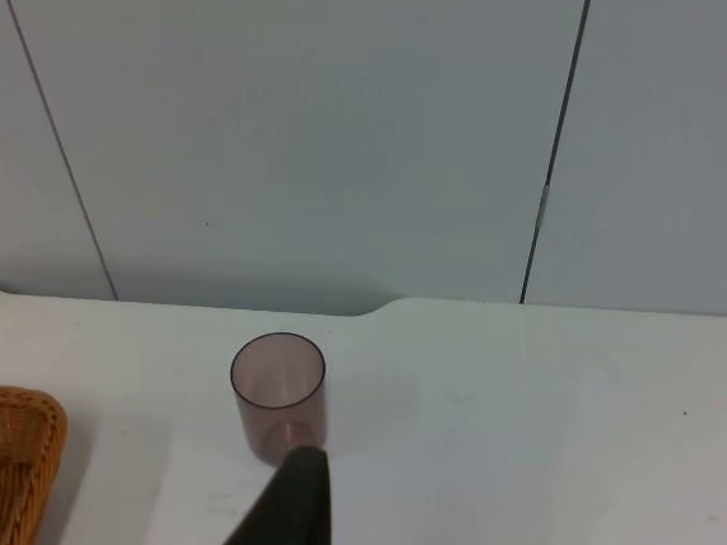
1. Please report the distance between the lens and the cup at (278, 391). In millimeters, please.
about 620 millimeters
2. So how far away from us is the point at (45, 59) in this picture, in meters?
about 0.593 meters
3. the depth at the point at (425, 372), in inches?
about 27.2 inches
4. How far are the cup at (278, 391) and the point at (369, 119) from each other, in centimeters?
about 22.7 centimeters
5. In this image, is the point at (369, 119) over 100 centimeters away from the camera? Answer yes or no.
no
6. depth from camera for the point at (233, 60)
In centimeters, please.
about 57.6 centimeters
